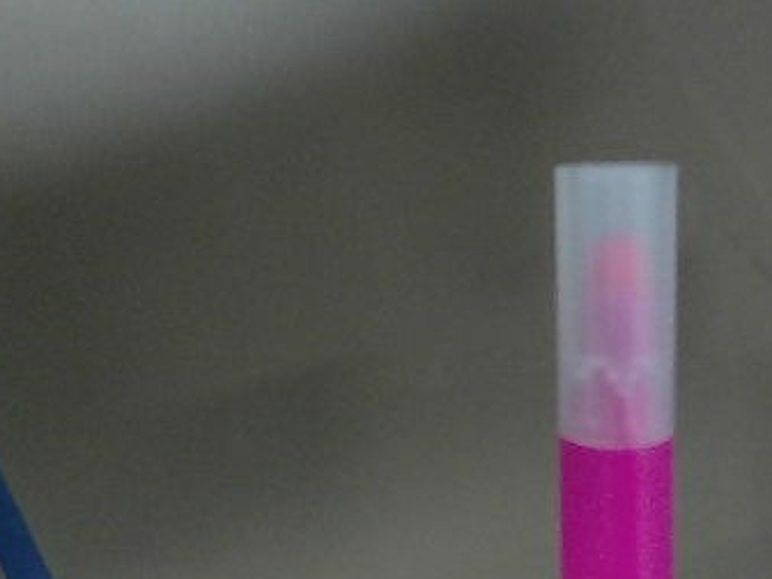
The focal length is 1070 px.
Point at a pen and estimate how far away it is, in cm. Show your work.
Position in the image: (614, 207)
Endpoints: (561, 530), (672, 530)
Apparent span = 672 - 561 = 111 px
Physical span ~ 1.5 cm
Depth = focal length * physical span / apparent span = 1070 * 1.5 / 111 = 14.5 cm
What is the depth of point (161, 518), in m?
0.239
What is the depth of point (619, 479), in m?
0.139
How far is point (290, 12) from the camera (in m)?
0.211
